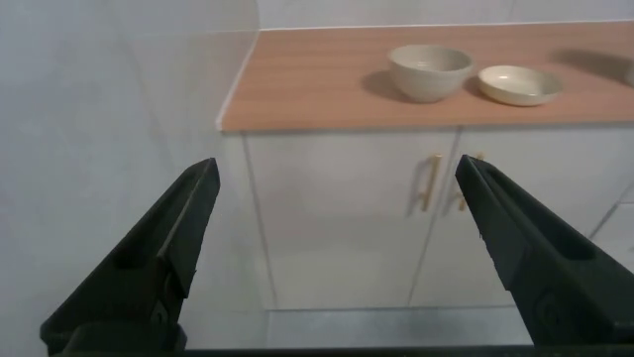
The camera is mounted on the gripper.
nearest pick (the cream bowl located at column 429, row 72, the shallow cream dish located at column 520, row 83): cream bowl
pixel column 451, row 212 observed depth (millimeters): 694
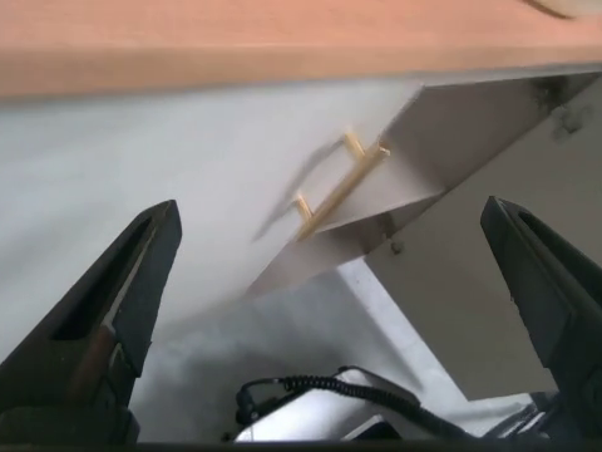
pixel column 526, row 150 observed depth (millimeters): 620
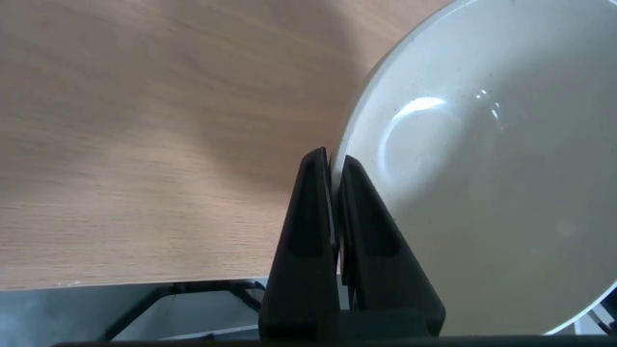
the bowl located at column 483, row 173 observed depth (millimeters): 166
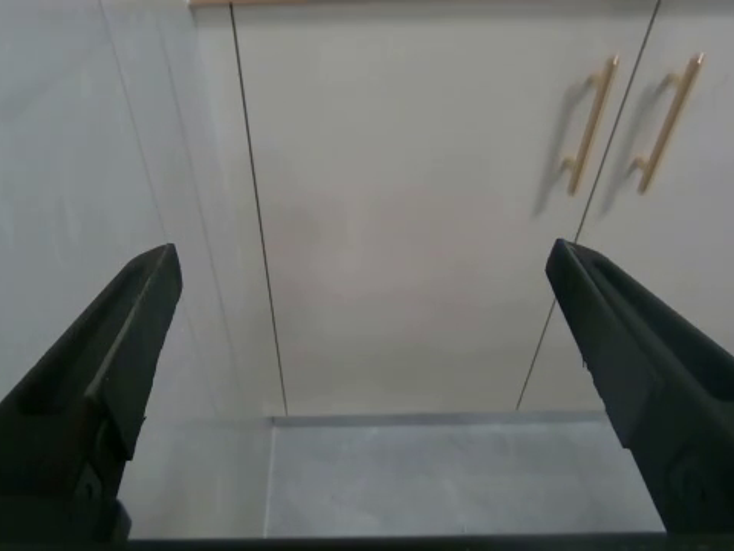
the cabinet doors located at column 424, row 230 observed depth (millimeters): 605
